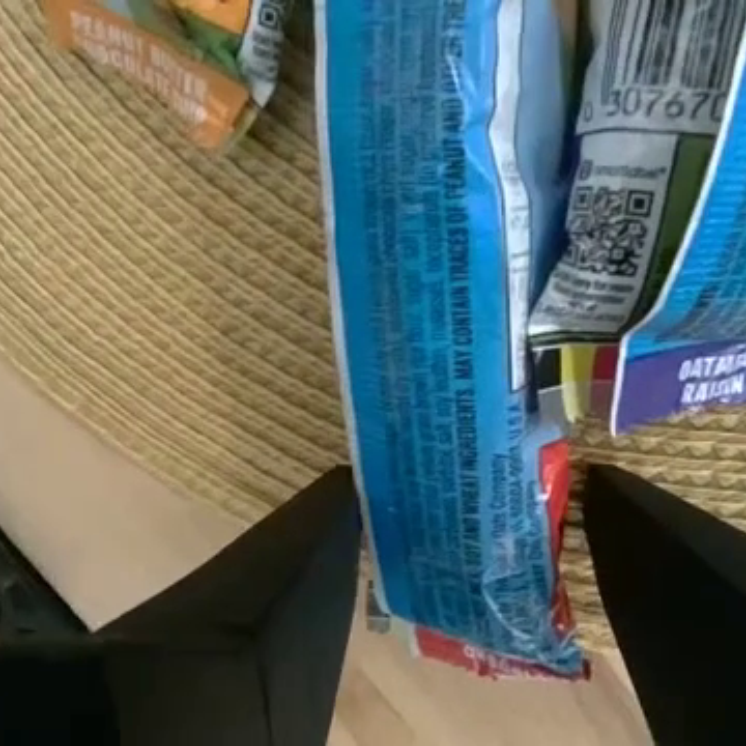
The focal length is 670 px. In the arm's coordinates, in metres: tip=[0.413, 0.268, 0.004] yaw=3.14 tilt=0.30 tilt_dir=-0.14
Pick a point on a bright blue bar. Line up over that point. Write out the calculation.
Bright blue bar: pixel (434, 311)
Spot straight below the gripper: (477, 488)
Offset right in the image ≈ -0.002 m
Offset up in the image ≈ 0.033 m
Image right, in the arm's axes = (cos(yaw), sin(yaw)) = (cos(3.14), sin(3.14)) = (-1.000, 0.002)
Image up, in the arm's axes = (-sin(yaw), cos(yaw)) = (-0.002, -1.000)
Move = offset right × image right + offset up × image up = -0.002 × (-1.000, 0.002) + 0.033 × (-0.002, -1.000) = (0.002, -0.033) m
Target = tip + move = (0.413, 0.268) + (0.002, -0.033) = (0.415, 0.235) m
Distance to move = √(0.002² + (-0.033)²) = 0.033 m
Lined up to begin with (within 0.02 m)? 0.033 ≥ 0.02, so no
